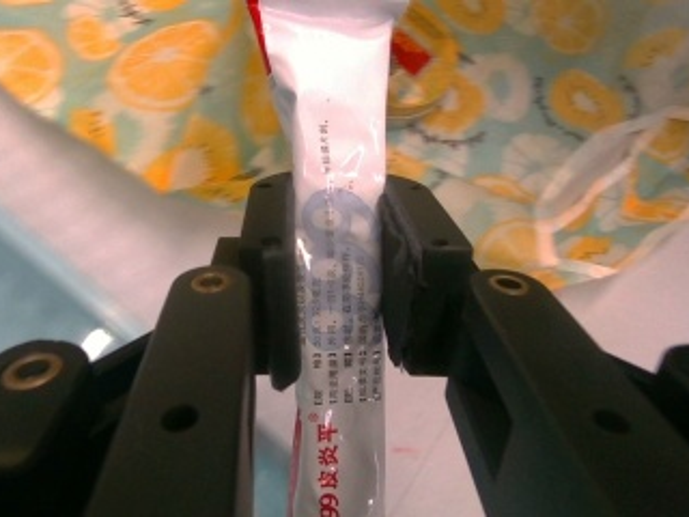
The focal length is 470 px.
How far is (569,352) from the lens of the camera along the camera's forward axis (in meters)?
0.07

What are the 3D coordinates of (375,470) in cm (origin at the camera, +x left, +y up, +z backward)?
(-0.6, -4.4, -9.8)

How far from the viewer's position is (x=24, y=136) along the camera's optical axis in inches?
7.98

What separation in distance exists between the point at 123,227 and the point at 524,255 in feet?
0.58

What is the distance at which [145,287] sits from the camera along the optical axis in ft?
0.66

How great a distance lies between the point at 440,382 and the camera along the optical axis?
22.9 centimetres

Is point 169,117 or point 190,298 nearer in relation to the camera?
point 190,298

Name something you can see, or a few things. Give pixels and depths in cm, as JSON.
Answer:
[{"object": "white tube", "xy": [336, 216], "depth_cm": 9.7}, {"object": "orange-print bag", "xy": [171, 74], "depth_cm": 19.1}]

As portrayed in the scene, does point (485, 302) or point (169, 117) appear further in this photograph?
point (169, 117)

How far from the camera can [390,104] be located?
234mm

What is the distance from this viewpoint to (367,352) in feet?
0.33

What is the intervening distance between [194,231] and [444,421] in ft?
0.49

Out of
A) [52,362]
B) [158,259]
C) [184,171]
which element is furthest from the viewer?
[158,259]

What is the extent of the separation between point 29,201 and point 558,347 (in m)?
0.22

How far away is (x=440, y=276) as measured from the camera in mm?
84

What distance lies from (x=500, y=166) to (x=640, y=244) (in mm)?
88

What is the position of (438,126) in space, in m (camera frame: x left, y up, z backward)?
(-0.052, 0.074, -0.266)

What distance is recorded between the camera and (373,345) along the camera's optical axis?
0.10 meters
